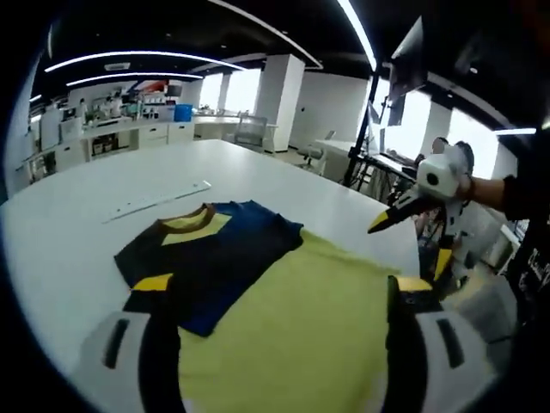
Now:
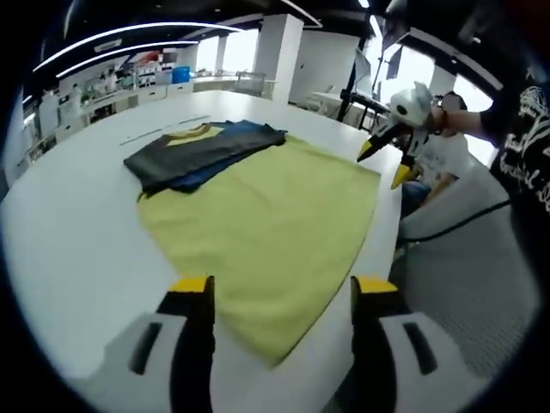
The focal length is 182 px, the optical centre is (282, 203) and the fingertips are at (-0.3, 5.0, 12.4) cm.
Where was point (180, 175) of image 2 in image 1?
[187, 308]
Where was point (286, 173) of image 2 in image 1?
[307, 300]
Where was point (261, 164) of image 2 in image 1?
[279, 284]
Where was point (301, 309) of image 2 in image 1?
out of view
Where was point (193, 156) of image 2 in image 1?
[197, 271]
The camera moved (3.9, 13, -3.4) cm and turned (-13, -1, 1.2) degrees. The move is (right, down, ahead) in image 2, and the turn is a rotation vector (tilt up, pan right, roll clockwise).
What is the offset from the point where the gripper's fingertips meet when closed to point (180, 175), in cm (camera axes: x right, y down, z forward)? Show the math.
Same point in image 1: (187, 308)
Lens distortion: too large to triangulate
Estimated depth ≈ 23.1 cm
Right of the camera ≈ -14.8 cm
Down from the camera ≈ -3.9 cm
Offset = (right, down, depth) − fingertips = (-14.8, -3.9, 23.1) − (-0.3, 5.0, 12.4) = (-14.5, -8.9, 10.7) cm
Would closing now pinch that exact spot? no
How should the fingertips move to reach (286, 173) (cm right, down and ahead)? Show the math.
Same point in image 1: (307, 300)
Lens distortion: too large to triangulate
Estimated depth ≈ 29.0 cm
Right of the camera = (x − centre x) × depth / focal length = (286 − 282) × 29.0 / 182 = 0.6 cm
Down from the camera = (y − centre y) × depth / focal length = (173 − 203) × 29.0 / 182 = -4.8 cm
Offset = (right, down, depth) − fingertips = (0.6, -4.8, 29.0) − (-0.3, 5.0, 12.4) = (0.9, -9.8, 16.6) cm
Would closing now pinch that exact spot? no
